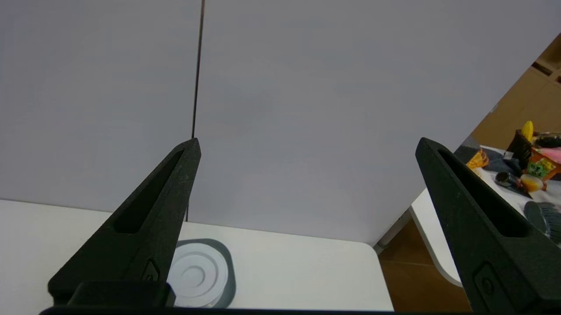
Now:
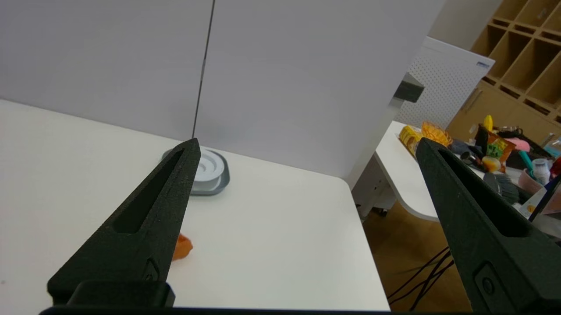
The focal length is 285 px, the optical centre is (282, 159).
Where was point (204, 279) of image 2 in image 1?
out of view
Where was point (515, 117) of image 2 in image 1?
[545, 98]
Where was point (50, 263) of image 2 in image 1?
out of view
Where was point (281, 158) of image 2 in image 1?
[296, 229]
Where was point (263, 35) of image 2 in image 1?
[269, 114]
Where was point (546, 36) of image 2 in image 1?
out of view
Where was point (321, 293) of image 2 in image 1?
out of view
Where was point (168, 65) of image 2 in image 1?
[147, 153]
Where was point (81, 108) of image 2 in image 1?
[48, 199]
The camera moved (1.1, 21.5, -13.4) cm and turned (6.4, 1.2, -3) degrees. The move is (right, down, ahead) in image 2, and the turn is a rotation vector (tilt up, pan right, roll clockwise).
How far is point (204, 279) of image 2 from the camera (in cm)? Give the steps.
In image 1: out of view, so can't triangulate
Depth by eye: about 41.7 cm
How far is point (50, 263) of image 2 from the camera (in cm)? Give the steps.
In image 1: out of view, so can't triangulate
Depth by eye: about 37.0 cm
